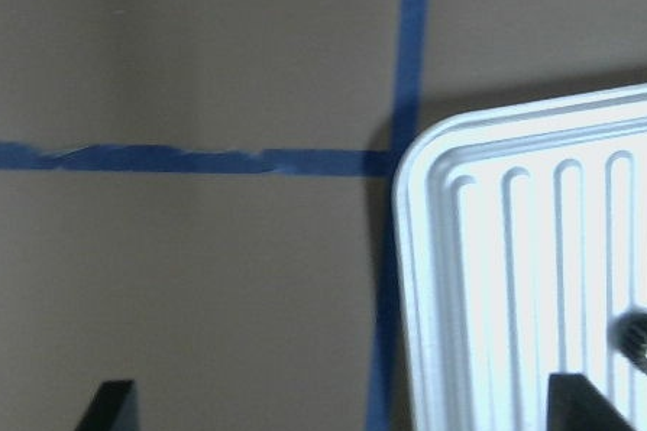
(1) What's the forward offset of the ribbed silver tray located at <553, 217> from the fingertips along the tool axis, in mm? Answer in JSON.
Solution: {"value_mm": 105}
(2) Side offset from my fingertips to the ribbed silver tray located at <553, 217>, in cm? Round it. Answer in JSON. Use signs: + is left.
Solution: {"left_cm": -9}
